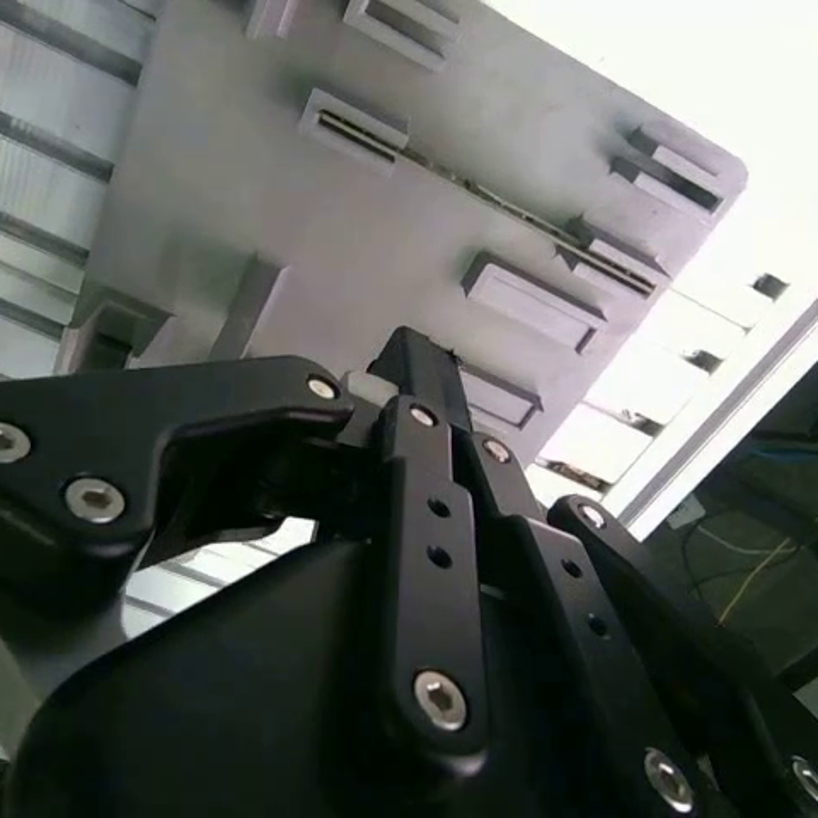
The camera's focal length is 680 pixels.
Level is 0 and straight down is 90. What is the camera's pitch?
58°

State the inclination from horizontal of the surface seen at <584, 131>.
1°

